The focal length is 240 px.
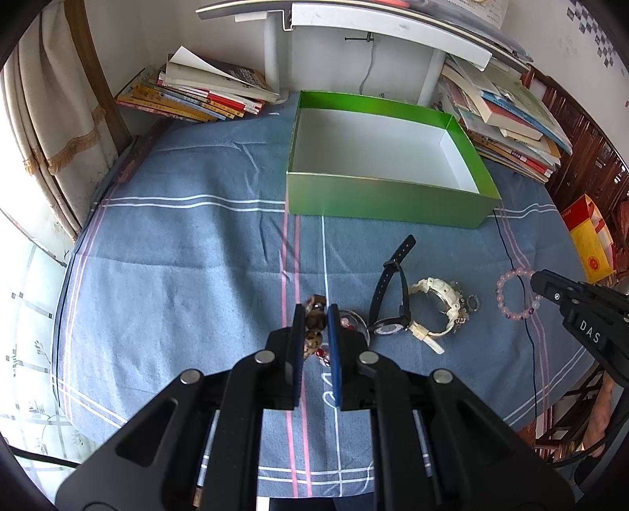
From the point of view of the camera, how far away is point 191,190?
1.024ft

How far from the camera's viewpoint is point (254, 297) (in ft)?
0.807

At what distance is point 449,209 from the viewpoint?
0.270m

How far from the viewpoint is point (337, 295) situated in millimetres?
254

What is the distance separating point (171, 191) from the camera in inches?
12.33

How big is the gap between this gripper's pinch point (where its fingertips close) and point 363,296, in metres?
0.136

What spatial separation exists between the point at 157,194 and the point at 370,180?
0.310 meters

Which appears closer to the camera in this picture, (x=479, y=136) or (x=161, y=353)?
(x=161, y=353)

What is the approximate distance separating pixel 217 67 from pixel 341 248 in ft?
1.382

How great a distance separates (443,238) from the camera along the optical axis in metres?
0.296

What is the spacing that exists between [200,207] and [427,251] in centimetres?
30.3

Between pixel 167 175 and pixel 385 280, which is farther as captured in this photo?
pixel 167 175

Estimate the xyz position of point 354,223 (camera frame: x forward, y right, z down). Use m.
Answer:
(0.299, 0.050, -0.033)

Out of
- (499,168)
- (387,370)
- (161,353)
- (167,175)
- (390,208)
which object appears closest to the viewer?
(387,370)

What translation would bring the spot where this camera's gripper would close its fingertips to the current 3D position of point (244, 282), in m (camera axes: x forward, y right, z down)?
(0.122, -0.076, 0.001)

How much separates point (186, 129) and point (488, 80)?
573 mm

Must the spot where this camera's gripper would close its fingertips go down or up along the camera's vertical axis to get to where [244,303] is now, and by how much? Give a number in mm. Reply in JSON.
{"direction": "down", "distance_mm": 22}

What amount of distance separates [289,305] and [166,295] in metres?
0.146

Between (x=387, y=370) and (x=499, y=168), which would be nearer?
(x=387, y=370)

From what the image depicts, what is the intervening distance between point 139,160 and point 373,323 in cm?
47.8

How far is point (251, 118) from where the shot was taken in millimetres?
397

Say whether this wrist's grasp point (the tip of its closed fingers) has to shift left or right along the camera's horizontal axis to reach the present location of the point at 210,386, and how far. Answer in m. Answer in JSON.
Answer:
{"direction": "left", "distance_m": 0.033}

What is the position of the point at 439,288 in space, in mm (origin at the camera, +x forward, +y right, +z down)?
(220, 126, 39)

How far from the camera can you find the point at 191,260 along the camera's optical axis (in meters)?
0.263

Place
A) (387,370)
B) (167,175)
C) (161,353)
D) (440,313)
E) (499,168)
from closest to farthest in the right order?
(387,370)
(161,353)
(440,313)
(167,175)
(499,168)

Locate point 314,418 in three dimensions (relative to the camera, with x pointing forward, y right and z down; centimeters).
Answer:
(19.1, 0.0, 16.1)

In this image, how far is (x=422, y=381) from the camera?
0.066 meters
